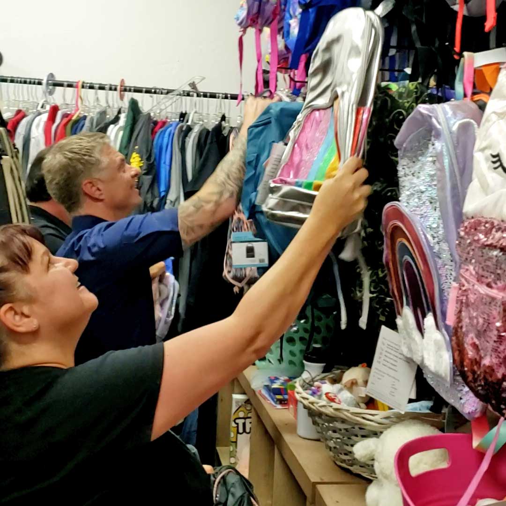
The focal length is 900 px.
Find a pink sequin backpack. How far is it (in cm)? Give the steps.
Pixel: (436, 229)
Edge pixels: (434, 105), (442, 396)
Size in pixels = √((442 − 434)² + (396 − 105)²) = 291 px
True size ≈ 47.2 cm
Distance from the camera = focal length × true size ÷ size in pixels = 900 × 47.2 ÷ 291 = 146.0 cm
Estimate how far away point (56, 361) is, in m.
1.55
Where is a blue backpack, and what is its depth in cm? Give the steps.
Pixel: (254, 171)
Edge pixels: (270, 105), (270, 263)
Size in pixels = 263 − 105 = 158 px
True size ≈ 35.1 cm
Distance from the camera = focal length × true size ÷ size in pixels = 900 × 35.1 ÷ 158 = 199.9 cm
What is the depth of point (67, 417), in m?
1.46
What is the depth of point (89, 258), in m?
2.01
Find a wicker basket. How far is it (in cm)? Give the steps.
Pixel: (352, 425)
Edge pixels: (297, 399), (441, 427)
Size in pixels = √((441 − 297)² + (427 − 399)²) = 147 px
True size ≈ 28.0 cm
Distance from the camera = focal length × true size ÷ size in pixels = 900 × 28.0 ÷ 147 = 171.4 cm
